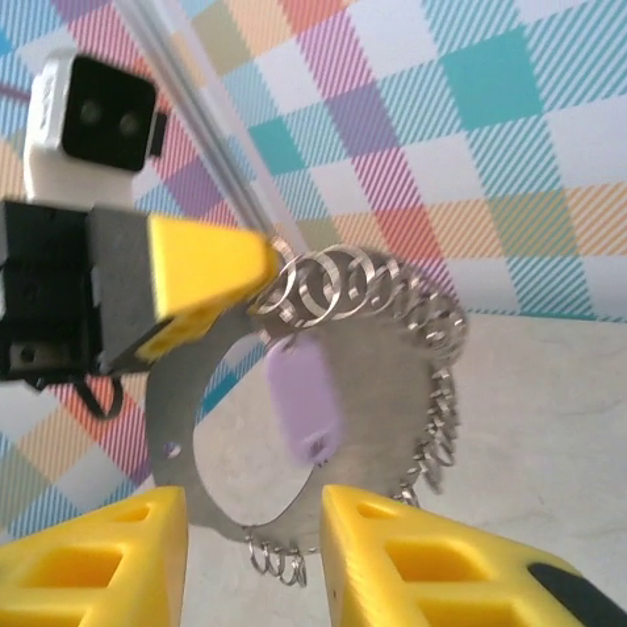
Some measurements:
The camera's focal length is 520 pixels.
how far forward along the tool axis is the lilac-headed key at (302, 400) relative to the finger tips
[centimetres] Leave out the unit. 6.8
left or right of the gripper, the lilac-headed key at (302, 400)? right
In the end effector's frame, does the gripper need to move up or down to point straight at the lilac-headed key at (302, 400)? down
